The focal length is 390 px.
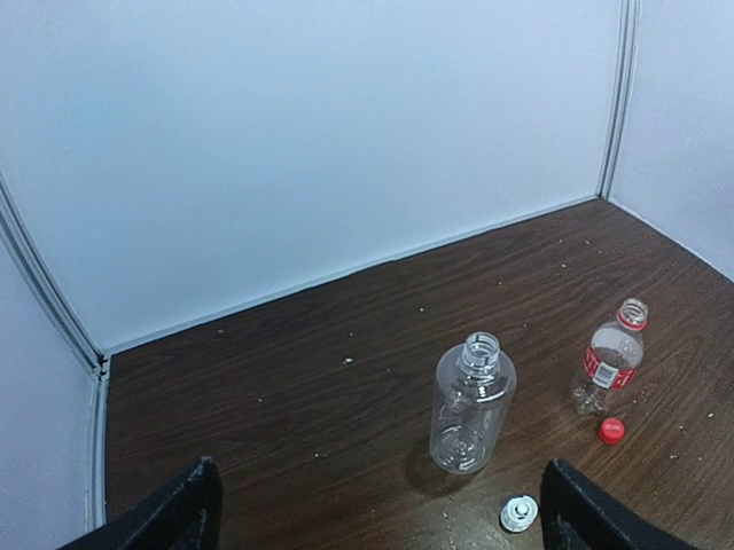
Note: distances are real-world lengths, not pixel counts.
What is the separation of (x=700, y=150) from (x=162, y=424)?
1090 mm

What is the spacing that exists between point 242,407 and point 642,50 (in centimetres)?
104.6

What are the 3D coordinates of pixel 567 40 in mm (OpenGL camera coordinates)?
(376, 488, -593)

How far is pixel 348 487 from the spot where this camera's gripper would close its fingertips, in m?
0.315

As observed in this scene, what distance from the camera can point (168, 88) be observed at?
15.89 inches

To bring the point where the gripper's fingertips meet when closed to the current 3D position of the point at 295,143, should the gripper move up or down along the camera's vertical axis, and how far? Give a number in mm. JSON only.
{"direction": "up", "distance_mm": 259}

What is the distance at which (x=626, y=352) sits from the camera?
328mm

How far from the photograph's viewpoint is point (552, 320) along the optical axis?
53.2cm

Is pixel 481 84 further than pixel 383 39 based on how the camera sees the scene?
Yes

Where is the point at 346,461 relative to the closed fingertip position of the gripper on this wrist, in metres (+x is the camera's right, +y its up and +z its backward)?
(-0.034, -0.136, -0.296)

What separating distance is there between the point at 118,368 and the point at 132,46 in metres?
0.469

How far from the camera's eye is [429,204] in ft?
2.220

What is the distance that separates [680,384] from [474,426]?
0.353m

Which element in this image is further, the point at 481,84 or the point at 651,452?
the point at 481,84

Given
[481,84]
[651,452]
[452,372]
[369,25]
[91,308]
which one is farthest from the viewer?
[481,84]

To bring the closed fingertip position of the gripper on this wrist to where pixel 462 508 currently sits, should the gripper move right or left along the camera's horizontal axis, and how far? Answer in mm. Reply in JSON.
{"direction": "right", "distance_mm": 84}

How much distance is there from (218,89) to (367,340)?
0.399 m

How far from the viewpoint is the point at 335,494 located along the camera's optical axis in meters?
0.359

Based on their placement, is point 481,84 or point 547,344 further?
point 481,84

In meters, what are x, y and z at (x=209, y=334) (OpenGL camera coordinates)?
(-0.262, -0.073, -0.560)

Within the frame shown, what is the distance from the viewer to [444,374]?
0.303 meters

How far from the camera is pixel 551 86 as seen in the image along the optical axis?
641 millimetres

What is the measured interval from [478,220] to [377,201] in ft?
0.768

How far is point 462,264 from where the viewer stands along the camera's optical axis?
0.655m

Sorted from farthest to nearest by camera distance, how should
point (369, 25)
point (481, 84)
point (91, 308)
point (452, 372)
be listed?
point (481, 84) → point (91, 308) → point (369, 25) → point (452, 372)

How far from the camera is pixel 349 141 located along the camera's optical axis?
0.553m

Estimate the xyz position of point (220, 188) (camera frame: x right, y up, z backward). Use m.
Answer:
(-0.223, 0.141, -0.508)
